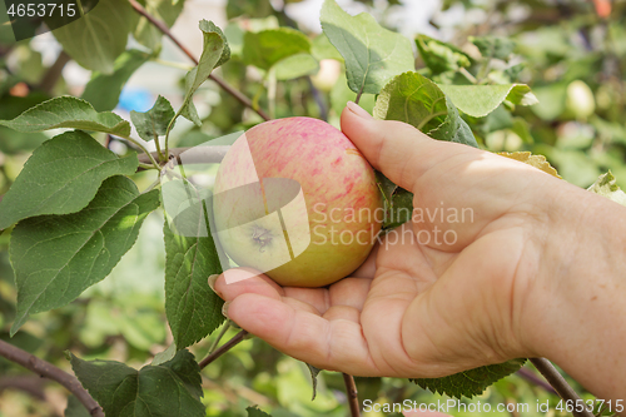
1. Give me a length estimate for the green leaf at (x=75, y=247). Give it in cm.
7.7 centimeters
2. How wide do my fingers need to spread to hold the apple at (x=297, y=203)? Give it in cm.
7.5 centimeters
